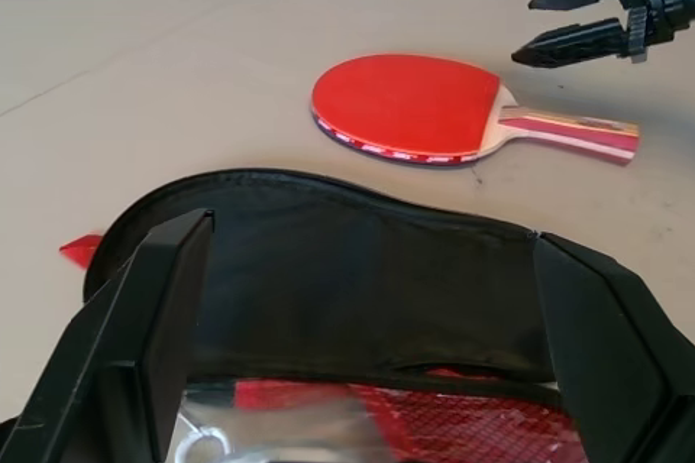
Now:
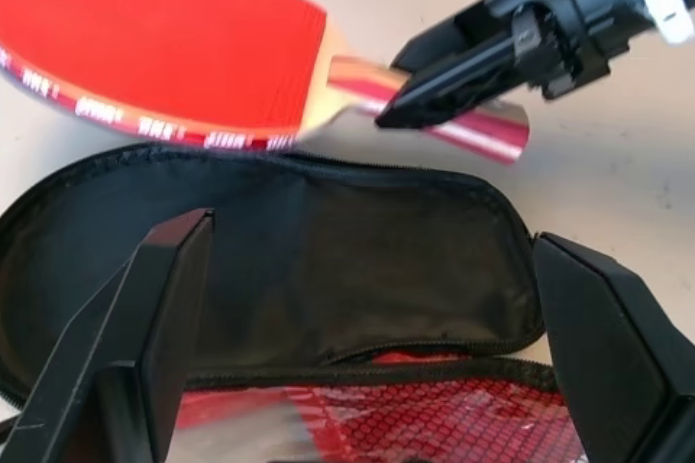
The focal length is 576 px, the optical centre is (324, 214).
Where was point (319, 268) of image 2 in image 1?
[382, 291]
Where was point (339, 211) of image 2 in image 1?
[403, 245]
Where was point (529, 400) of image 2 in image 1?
[558, 423]
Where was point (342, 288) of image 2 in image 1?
[401, 310]
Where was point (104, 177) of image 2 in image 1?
[203, 195]
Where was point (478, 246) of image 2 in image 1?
[524, 288]
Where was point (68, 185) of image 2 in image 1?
[173, 199]
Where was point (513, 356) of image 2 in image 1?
[548, 385]
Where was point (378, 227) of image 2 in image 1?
[436, 262]
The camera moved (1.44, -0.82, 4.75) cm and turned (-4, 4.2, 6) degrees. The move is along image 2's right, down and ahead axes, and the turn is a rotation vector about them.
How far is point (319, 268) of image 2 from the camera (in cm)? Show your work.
In image 1: (382, 291)
Lens distortion: small
Without the rotation = (382, 291) rotated by (4, -4.2, -6) degrees = (345, 246)
Disparity in x = 345 − 319 = 26 px
Pixels from centre = 345 − 324 = 21 px
Depth = (focal length × move right − pixels from centre × move ahead) ÷ disparity = (576 × 1.44 − 21 × 4.75) ÷ 26 = (829.44 − 99.75) ÷ 26 = 729.69 ÷ 26 = 28.1 cm
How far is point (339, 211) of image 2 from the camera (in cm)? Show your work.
In image 1: (403, 245)
Lens distortion: small
Without the rotation = (403, 245) rotated by (4, -4.2, -6) degrees = (361, 199)
Disparity in x = 361 − 339 = 22 px
Pixels from centre = 361 − 324 = 37 px
Depth = (focal length × move right − pixels from centre × move ahead) ÷ disparity = (576 × 1.44 − 37 × 4.75) ÷ 22 = (829.44 − 175.75) ÷ 22 = 653.69 ÷ 22 = 29.7 cm
